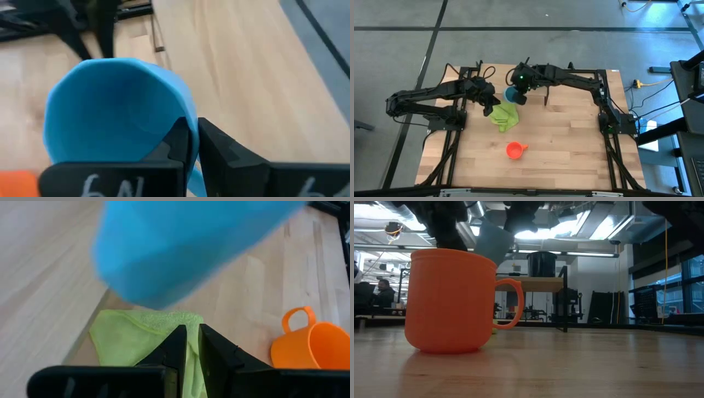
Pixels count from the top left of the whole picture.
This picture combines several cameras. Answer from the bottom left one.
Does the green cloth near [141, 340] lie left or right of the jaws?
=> left
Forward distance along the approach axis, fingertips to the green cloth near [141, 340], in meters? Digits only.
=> 0.137
